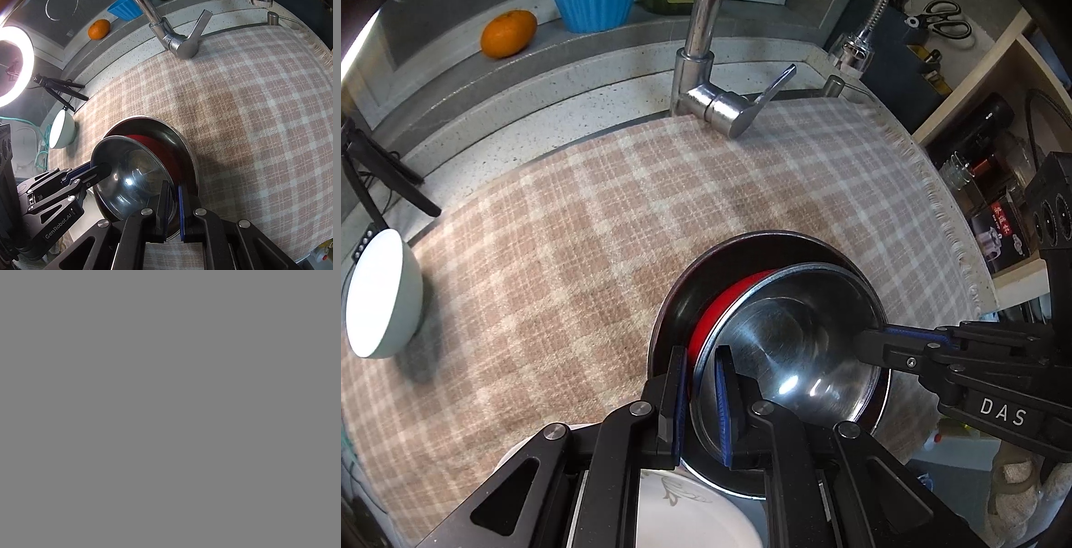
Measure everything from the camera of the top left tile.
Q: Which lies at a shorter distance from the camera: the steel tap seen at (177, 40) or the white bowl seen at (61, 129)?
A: The steel tap
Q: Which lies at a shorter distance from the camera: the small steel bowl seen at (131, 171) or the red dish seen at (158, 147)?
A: The red dish
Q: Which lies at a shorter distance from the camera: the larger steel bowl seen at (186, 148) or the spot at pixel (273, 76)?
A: The larger steel bowl seen at (186, 148)
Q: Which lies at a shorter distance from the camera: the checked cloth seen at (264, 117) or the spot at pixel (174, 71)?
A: The checked cloth seen at (264, 117)
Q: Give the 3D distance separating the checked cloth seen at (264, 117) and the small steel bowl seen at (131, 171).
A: 19.0 centimetres
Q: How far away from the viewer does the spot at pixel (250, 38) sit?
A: 18.7 centimetres
